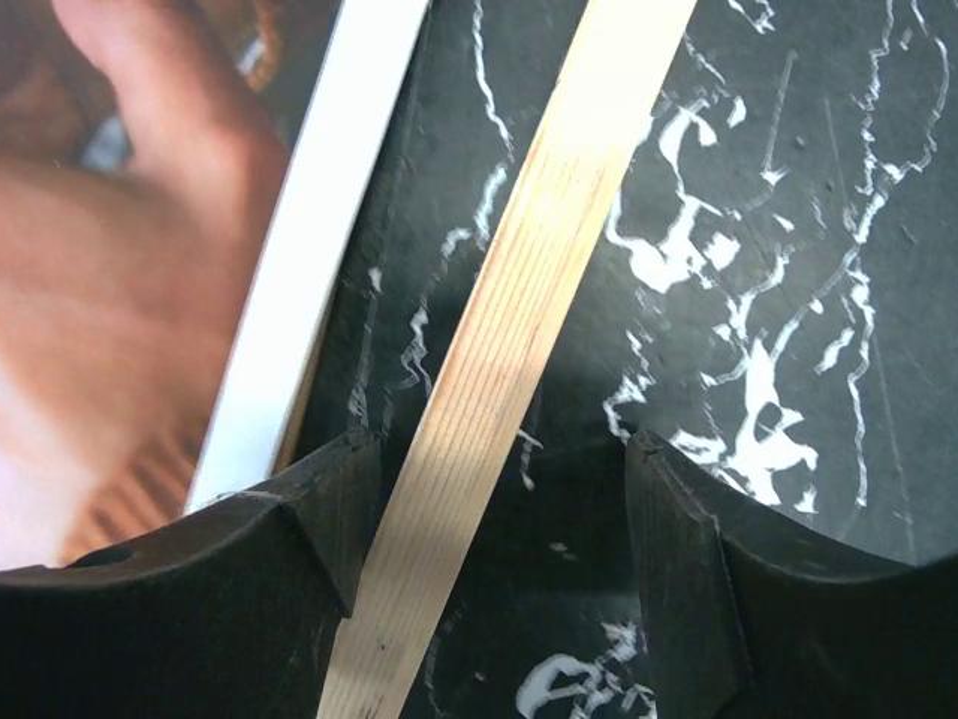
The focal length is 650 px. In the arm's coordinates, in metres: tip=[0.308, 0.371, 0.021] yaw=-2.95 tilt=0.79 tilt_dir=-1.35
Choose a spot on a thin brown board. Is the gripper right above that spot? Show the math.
Thin brown board: at (445, 453)
Going straight down, the gripper lands at: (498, 443)
Offset right in the picture ≈ -0.010 m
Offset up in the picture ≈ 0.002 m
Picture right, in the arm's axes = (cos(yaw), sin(yaw)) = (cos(-2.95), sin(-2.95)) = (-0.982, -0.190)
Picture up, in the arm's axes = (-sin(yaw), cos(yaw)) = (0.190, -0.982)
Move = offset right × picture right + offset up × picture up = -0.010 × (-0.982, -0.190) + 0.002 × (0.190, -0.982) = (0.010, 0.000) m
New position = tip + move = (0.308, 0.371) + (0.010, 0.000) = (0.318, 0.371) m
Distance to move = √(0.010² + 0.000²) = 0.010 m
Lined up (within 0.02 m)? 0.010 < 0.02, so yes
